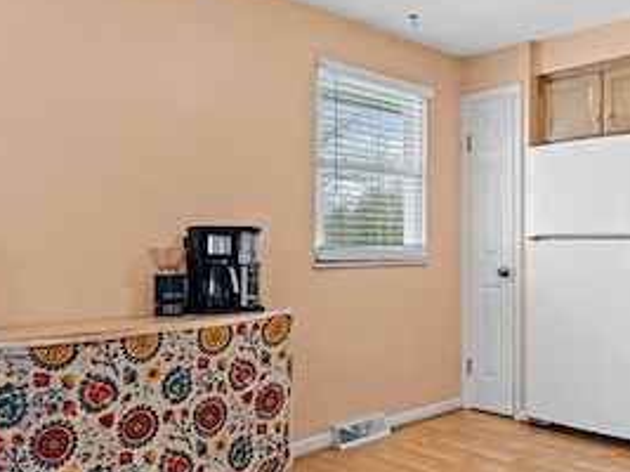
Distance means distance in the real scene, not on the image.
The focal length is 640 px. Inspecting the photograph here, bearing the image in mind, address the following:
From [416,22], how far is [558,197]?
1.30 meters

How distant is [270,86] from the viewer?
3.29 meters

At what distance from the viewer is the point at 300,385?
337 cm

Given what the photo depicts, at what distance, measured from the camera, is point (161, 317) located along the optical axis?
276cm

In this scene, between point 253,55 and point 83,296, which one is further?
point 253,55

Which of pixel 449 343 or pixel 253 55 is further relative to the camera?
pixel 449 343

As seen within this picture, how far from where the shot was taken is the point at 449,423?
3.82 meters

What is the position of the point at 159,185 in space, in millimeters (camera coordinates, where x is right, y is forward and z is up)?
(-638, 2919, 217)

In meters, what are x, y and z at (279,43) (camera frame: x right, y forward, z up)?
(-0.15, 3.33, 0.97)

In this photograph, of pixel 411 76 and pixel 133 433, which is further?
pixel 411 76

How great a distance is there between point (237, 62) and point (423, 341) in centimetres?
198

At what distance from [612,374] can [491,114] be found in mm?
1794

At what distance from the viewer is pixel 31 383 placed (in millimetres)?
2264

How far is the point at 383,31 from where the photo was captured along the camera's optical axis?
148 inches

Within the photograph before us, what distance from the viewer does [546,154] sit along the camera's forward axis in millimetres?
3663

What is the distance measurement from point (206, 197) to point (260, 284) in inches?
19.6

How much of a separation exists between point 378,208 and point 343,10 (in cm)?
112

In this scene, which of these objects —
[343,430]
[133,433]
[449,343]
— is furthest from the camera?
[449,343]

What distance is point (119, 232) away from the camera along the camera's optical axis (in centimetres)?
281

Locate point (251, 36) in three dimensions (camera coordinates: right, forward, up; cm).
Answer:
(-28, 322, 97)

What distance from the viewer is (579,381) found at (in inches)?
136

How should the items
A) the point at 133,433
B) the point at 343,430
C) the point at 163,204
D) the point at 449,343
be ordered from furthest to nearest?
the point at 449,343
the point at 343,430
the point at 163,204
the point at 133,433

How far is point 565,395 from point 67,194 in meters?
2.76
